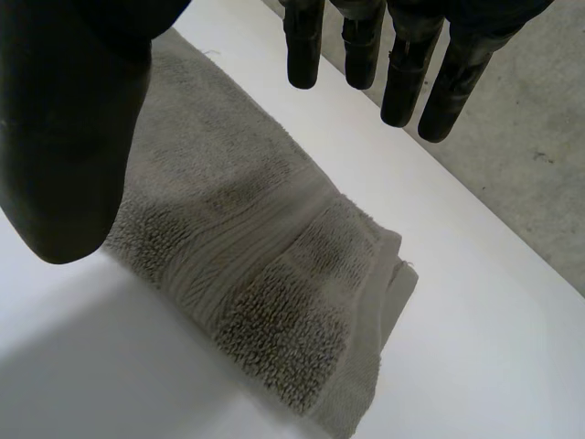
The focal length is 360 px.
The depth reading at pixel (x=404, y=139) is 0.587m.
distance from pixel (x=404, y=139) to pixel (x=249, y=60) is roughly 0.283m
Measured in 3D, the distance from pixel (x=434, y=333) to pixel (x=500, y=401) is 0.069m.
